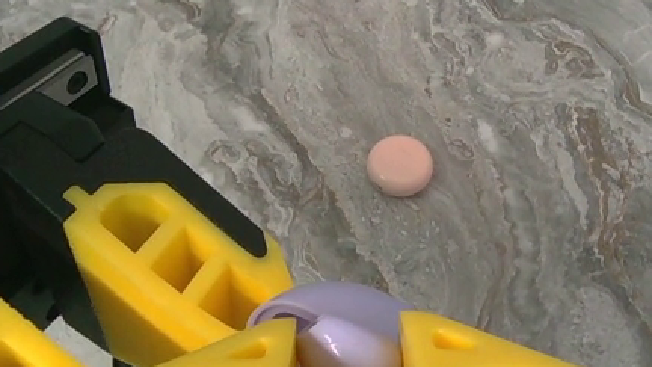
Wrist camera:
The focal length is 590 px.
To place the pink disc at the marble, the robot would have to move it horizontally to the right in the image.
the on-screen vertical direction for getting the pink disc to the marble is down
